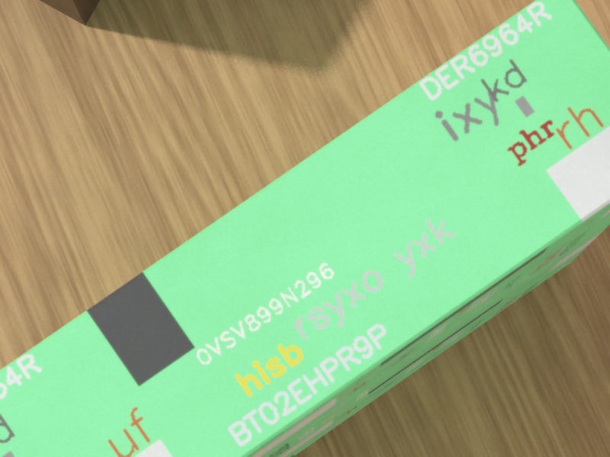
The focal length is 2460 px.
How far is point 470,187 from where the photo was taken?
0.62 m

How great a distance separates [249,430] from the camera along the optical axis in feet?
2.02

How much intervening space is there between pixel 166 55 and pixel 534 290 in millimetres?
162

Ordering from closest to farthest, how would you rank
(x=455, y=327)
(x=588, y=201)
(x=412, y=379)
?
1. (x=588, y=201)
2. (x=455, y=327)
3. (x=412, y=379)

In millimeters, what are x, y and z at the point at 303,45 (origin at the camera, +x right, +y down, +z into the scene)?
(-1, -68, 915)

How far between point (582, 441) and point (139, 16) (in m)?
0.23

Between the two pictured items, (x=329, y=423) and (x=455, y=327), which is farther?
(x=329, y=423)

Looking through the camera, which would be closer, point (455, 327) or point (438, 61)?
point (455, 327)

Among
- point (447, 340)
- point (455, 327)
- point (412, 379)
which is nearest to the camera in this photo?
point (455, 327)

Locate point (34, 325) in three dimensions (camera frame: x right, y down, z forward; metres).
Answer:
(-0.099, 0.036, 0.904)

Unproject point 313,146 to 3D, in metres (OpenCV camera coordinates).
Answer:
(0.003, -0.030, 0.910)

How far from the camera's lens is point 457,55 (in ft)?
2.05

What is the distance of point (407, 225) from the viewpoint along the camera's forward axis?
620mm

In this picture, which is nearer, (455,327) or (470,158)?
(470,158)

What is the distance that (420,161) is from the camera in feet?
2.04

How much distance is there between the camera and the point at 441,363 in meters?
0.90

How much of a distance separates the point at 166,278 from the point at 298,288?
0.03m

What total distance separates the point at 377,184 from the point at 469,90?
0.03m

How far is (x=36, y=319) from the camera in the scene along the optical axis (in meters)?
0.90

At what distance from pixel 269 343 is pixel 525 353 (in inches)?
11.77

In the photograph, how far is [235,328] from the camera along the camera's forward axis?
0.62m

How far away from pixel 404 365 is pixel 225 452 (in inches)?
5.92

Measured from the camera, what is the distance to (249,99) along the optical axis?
91.3cm
